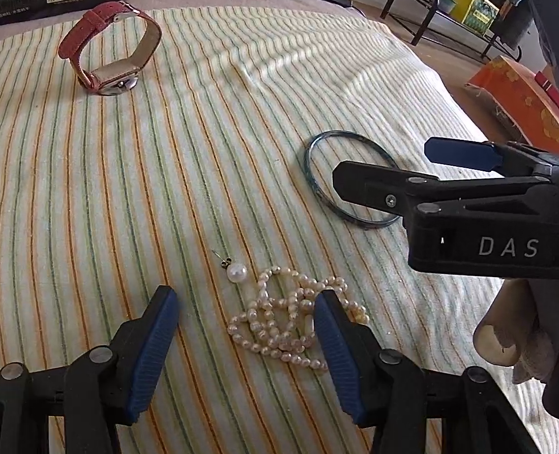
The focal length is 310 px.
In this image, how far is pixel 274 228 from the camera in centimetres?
14.7

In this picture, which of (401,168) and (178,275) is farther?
(401,168)

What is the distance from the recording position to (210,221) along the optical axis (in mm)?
138

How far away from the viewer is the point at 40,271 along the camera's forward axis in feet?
0.328

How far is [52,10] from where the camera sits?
0.641 feet

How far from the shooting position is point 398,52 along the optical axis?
325 mm

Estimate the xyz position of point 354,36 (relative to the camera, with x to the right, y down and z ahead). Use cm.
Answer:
(9.0, -20.9, 29.7)

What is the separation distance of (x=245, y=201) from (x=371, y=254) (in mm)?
70

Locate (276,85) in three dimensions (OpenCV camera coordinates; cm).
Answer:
(0.0, -10.0, 20.6)

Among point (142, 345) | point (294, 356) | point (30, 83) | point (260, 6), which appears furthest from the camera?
point (260, 6)

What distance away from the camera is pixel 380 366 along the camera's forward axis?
0.076 m

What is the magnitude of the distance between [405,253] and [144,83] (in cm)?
18.7

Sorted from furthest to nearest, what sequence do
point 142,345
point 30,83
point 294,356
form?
point 30,83 → point 294,356 → point 142,345

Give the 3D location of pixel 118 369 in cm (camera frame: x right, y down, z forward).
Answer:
(-4.1, 3.8, 6.8)

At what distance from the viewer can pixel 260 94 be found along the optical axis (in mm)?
194

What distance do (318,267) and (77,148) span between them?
0.440ft

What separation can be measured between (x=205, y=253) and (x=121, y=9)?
0.459 ft

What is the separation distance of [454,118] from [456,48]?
2244 mm

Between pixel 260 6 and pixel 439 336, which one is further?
pixel 260 6

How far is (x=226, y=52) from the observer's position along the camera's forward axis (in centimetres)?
20.7

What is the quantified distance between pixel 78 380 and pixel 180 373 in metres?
0.048

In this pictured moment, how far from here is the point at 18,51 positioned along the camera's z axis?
15.4 centimetres
